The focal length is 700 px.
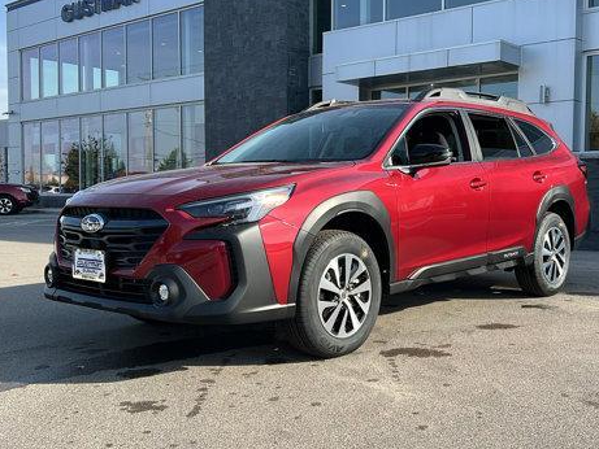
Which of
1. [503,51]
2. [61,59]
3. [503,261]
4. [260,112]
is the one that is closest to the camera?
[503,261]

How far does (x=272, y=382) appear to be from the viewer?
405 centimetres

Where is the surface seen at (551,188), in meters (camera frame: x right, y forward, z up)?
(2.39, 6.50, 0.34)

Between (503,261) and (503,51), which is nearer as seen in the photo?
(503,261)

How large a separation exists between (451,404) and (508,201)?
2734mm

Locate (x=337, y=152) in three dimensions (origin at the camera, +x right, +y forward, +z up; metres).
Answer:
(0.28, 5.12, 0.53)

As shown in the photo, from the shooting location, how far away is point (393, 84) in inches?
620

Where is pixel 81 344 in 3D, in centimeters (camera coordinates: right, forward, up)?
(-156, 503, -86)

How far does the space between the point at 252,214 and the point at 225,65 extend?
16216 millimetres

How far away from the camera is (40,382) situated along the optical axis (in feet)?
13.6

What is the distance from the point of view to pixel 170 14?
2242cm

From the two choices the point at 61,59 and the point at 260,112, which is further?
the point at 61,59

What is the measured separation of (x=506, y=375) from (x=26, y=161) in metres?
28.8

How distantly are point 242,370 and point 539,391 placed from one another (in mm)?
1757

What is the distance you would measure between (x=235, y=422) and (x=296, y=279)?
3.38ft

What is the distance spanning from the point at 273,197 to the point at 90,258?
49.2 inches

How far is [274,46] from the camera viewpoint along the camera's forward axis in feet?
59.7

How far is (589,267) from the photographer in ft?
29.6

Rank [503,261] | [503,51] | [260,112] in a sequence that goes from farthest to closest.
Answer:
[260,112] > [503,51] > [503,261]

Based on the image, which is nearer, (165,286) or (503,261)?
(165,286)

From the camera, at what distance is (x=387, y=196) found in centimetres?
475

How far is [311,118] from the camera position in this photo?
5938 millimetres

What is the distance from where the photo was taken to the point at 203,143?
21.2m
